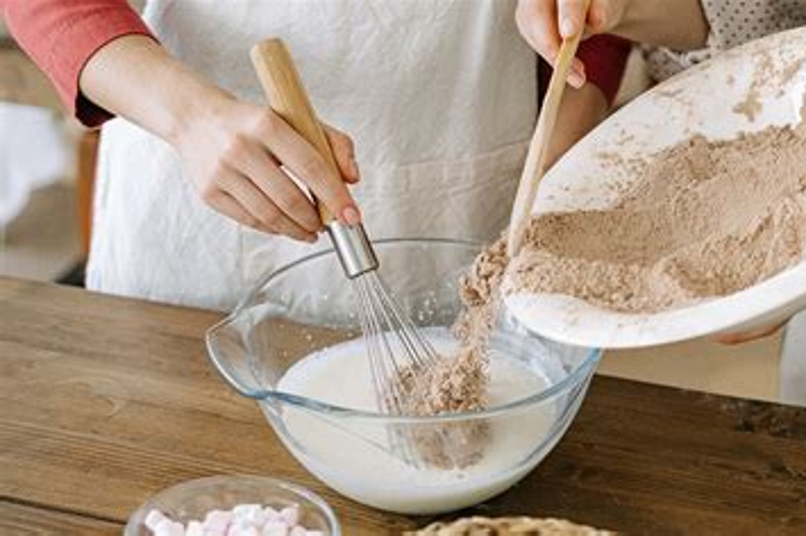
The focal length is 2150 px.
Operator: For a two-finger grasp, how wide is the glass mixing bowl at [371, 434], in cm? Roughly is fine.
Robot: 22
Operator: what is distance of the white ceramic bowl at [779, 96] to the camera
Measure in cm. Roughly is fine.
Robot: 136
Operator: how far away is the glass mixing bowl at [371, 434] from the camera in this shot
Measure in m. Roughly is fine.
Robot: 1.23
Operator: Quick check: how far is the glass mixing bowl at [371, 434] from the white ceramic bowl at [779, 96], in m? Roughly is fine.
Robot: 0.34
